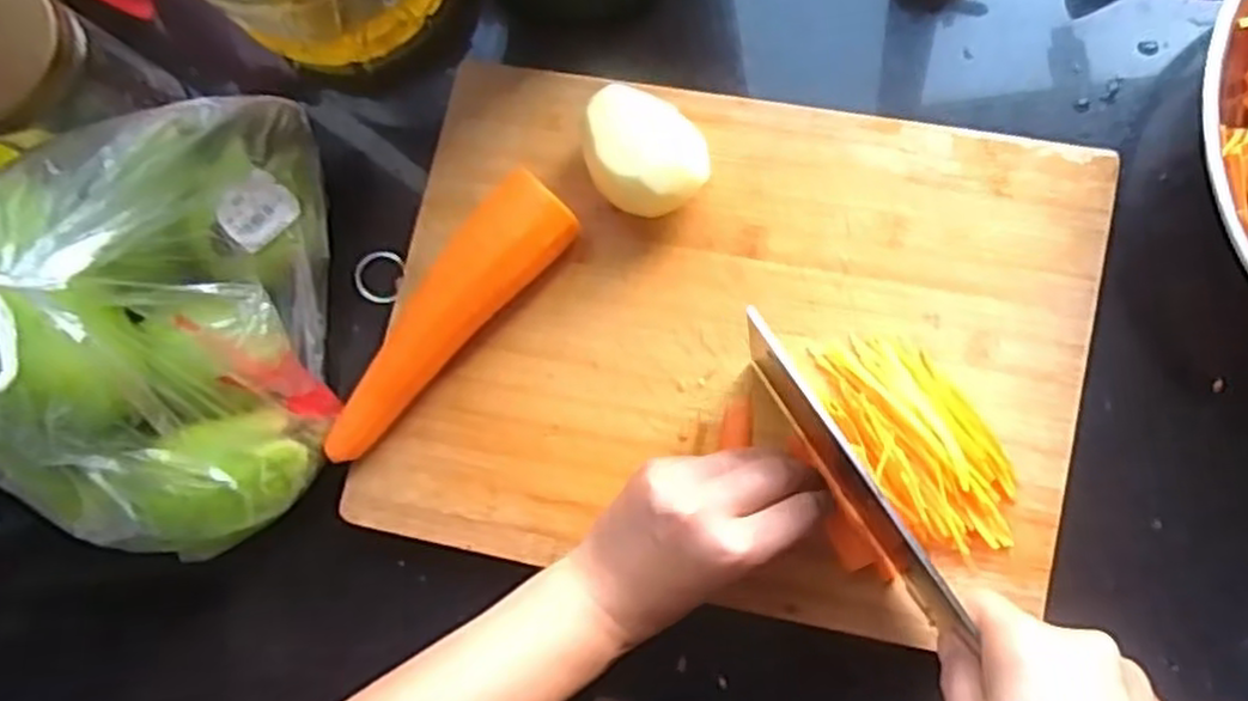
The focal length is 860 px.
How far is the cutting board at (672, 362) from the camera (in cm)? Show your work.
Edges: (407, 274), (1084, 391)
True size ≈ 36.7 cm
Size in pixels = √((1084 - 407)² + (391 - 274)²) = 687 px
Distance from the camera = focal length · true size / size in pixels = 860 · 36.7 / 687 = 45.9 cm
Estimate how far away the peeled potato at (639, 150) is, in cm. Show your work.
Edges: (641, 88), (641, 218)
True size ≈ 7.0 cm
Size in pixels = 218 - 88 = 130 px
Distance from the camera = focal length · true size / size in pixels = 860 · 7.0 / 130 = 46.3 cm
